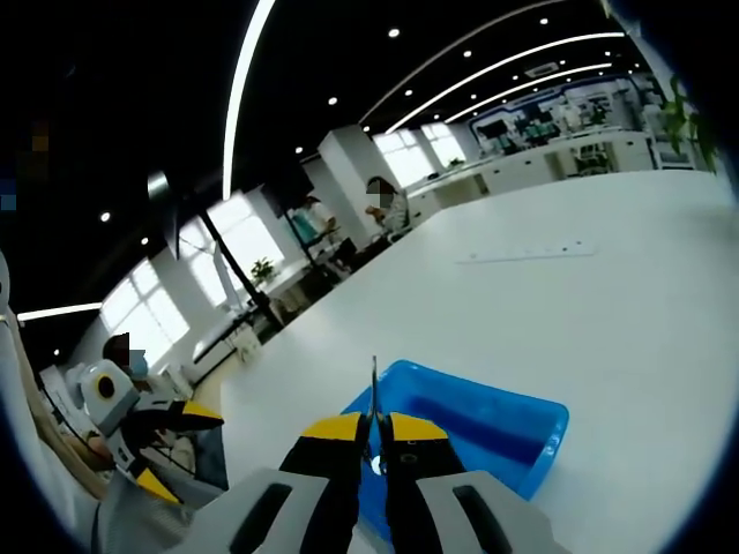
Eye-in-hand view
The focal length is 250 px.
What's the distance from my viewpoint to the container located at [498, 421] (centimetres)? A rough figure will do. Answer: 15 centimetres
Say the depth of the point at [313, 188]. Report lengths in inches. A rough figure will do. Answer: 67 inches
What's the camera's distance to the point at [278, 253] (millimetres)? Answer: 4107 millimetres
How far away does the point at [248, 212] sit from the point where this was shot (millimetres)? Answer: 3803 millimetres
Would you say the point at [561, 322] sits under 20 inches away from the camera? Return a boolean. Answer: True
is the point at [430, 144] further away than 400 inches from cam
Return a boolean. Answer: False
